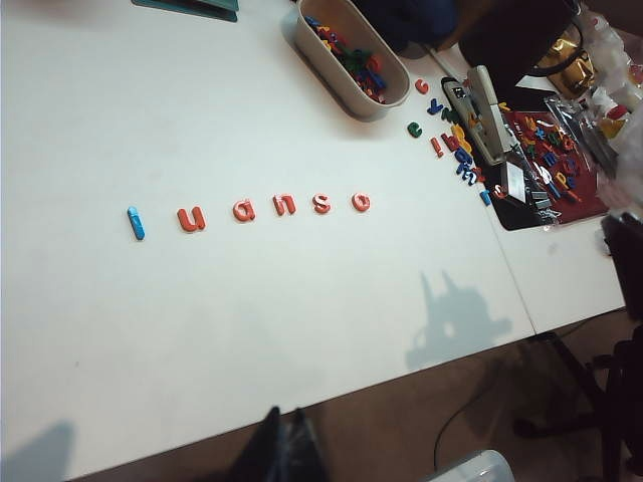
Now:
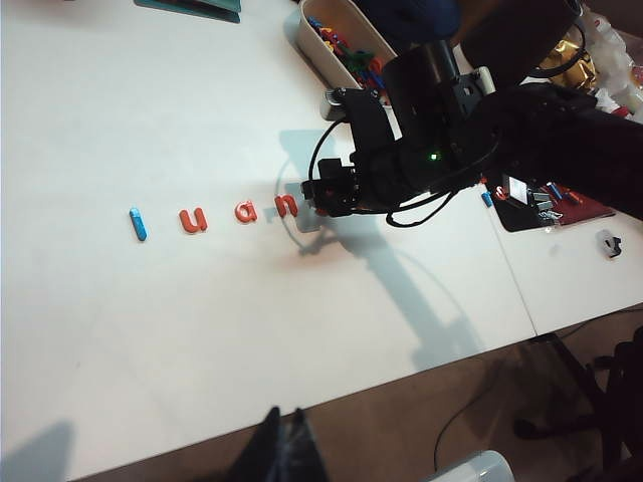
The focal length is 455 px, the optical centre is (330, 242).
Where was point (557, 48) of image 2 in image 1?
[555, 47]
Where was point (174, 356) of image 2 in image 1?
[173, 356]
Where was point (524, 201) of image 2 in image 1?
[523, 199]
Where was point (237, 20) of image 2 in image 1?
[235, 19]
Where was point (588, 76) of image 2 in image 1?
[586, 75]
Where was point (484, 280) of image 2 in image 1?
[483, 279]
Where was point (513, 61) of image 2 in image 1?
[512, 60]
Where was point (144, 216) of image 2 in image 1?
[142, 215]
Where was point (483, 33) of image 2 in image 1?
[481, 32]
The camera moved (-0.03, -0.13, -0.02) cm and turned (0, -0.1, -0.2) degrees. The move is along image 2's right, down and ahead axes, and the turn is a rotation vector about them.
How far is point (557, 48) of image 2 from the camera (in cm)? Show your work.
In image 1: (555, 47)
Lens distortion: small
With the camera's turn undone = (555, 47) rotated by (0, 0.1, 0.2) degrees = (557, 48)
Disparity in x = 557 - 557 = 0 px, too small to triangulate
Estimated depth ≈ 91.3 cm
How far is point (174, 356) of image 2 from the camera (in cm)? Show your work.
In image 1: (173, 356)
Lens distortion: small
With the camera's turn undone = (173, 356) rotated by (0, 0.1, 0.2) degrees = (173, 355)
Disparity in x = 173 - 174 = -1 px, too small to triangulate
Estimated depth ≈ 40.1 cm
